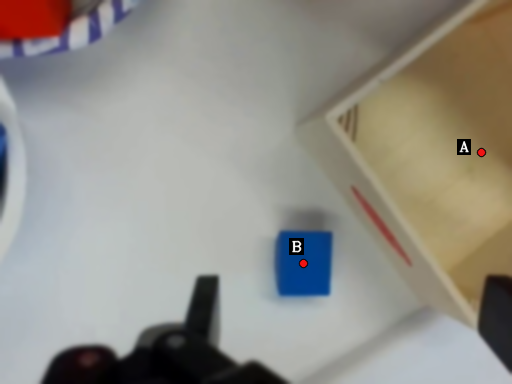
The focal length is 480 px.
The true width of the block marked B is 3.2 cm.
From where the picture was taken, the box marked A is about 29.1 cm away.
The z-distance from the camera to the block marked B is 26.8 cm.
